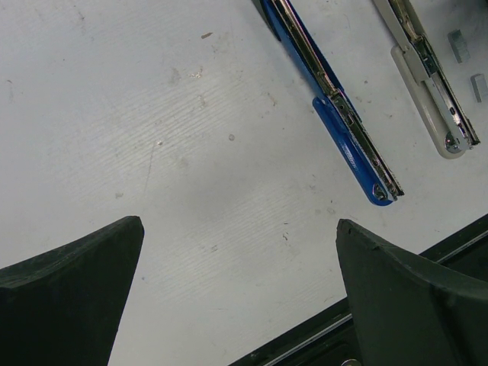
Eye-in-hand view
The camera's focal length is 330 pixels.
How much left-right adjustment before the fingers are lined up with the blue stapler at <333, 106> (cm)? Close to 9.1 centimeters to the right.
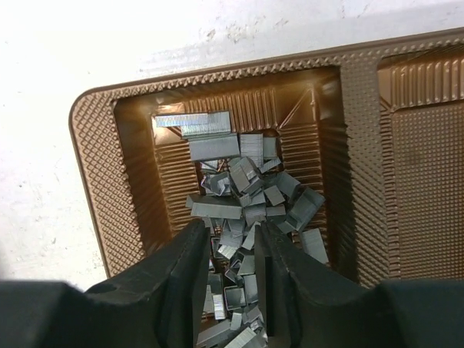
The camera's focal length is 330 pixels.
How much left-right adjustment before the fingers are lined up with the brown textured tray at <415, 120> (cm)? Close to 10.3 centimeters to the right.
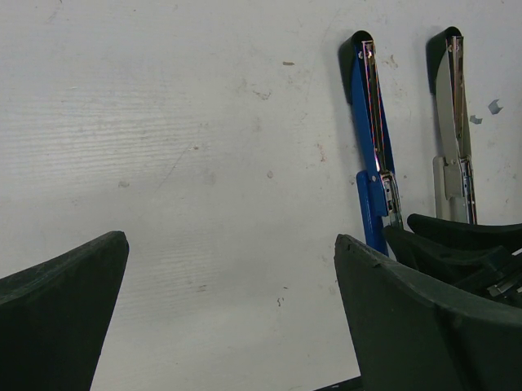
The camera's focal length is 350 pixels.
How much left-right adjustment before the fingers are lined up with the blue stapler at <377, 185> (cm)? Close to 14.2 centimeters to the right.
